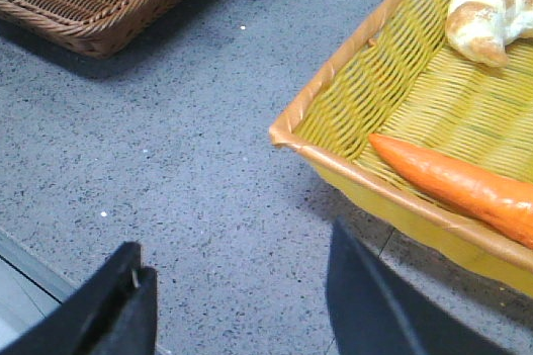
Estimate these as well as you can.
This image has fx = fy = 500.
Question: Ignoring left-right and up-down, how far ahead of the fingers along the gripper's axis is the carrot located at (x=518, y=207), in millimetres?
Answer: approx. 165mm

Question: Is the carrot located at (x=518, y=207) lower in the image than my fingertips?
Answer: no

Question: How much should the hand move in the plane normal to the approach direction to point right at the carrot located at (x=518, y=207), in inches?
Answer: right by 6.5in, down by 2.8in

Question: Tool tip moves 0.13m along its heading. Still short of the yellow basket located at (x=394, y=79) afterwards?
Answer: yes

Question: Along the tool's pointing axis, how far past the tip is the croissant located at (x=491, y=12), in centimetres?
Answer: approx. 33.1cm

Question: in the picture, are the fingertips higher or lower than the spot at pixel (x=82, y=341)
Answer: higher

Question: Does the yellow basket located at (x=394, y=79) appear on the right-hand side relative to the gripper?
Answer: yes

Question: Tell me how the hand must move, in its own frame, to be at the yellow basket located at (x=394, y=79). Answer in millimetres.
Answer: right by 130mm, down by 27mm, forward by 301mm

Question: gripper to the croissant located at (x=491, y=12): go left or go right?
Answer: right

